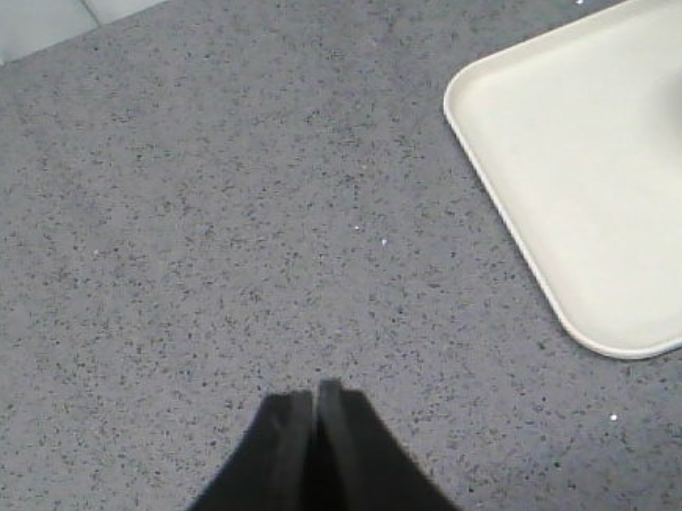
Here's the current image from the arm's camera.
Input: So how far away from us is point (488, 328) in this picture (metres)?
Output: 0.406 m
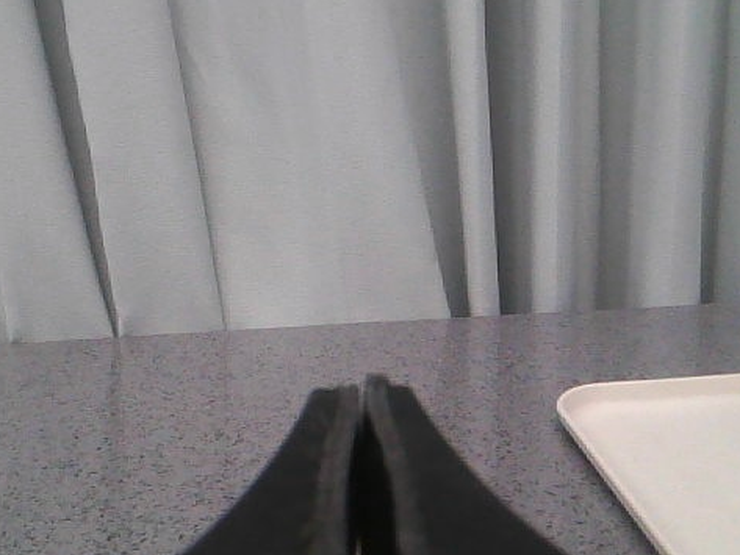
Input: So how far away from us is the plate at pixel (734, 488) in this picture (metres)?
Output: 0.354 m
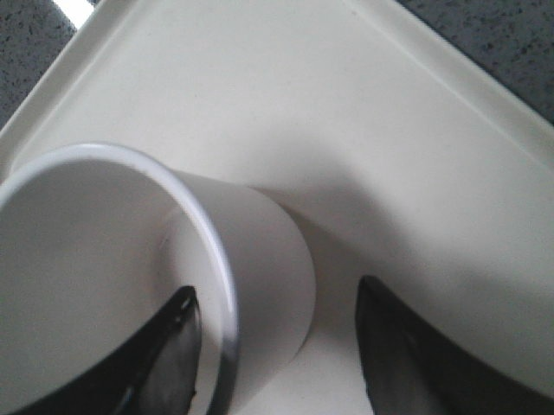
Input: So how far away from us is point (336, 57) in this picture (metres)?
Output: 0.184 m
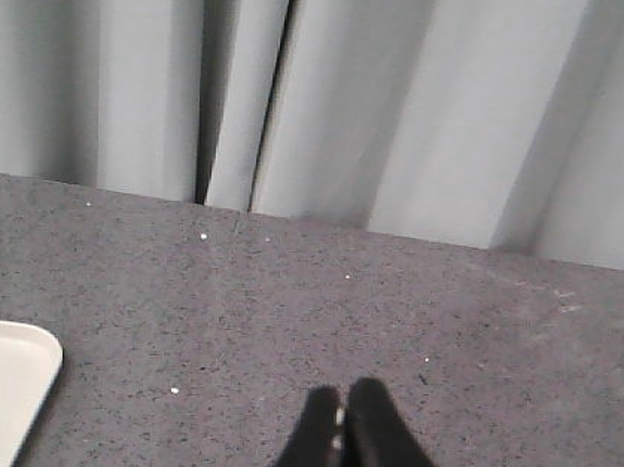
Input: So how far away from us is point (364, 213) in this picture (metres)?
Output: 0.732 m
